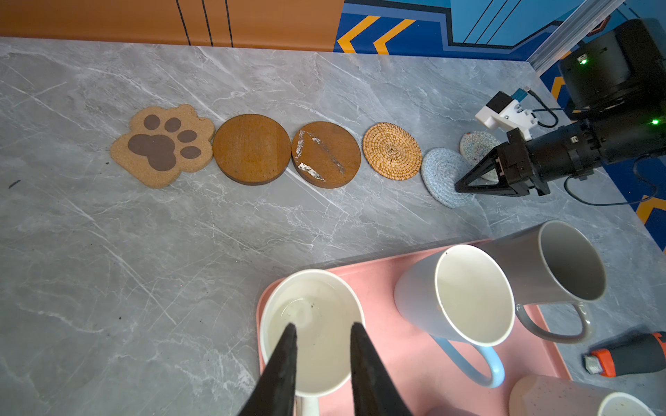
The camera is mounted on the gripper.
finger alignment to the tray at (396, 360)	right 0.09 m, then down 0.19 m
TCP to the tray at (396, 360) along tool axis	0.11 m
hand lateral shift for the white cup at (313, 306)	left 0.01 m
the white cup at (313, 306) forward distance from tips along the gripper's axis	0.13 m
